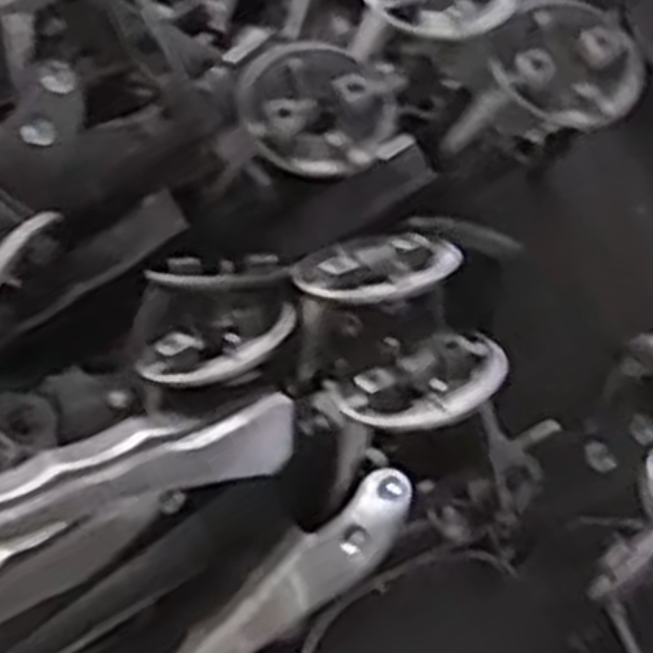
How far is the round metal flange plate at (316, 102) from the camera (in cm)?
35.3
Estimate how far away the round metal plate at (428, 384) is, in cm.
31.9
